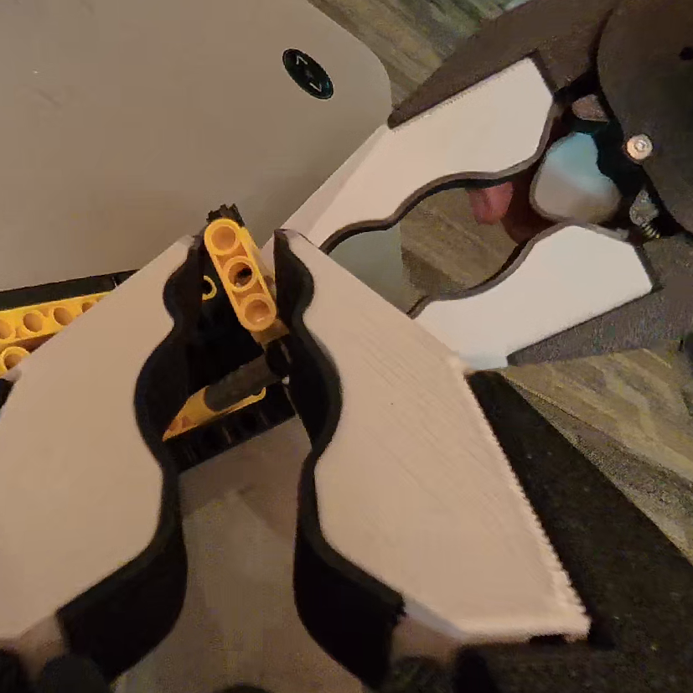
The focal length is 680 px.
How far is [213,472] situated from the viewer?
20.6 centimetres

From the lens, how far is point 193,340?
0.15 m

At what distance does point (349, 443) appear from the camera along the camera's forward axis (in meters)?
0.09

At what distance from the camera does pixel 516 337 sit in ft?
0.62

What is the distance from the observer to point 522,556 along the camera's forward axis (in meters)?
0.07

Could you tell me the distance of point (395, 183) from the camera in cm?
18.8

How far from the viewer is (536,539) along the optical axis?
7.7 cm

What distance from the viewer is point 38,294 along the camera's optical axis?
0.481 feet

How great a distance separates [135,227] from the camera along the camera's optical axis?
228mm

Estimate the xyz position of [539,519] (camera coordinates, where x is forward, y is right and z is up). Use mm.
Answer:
(80, 20, -19)
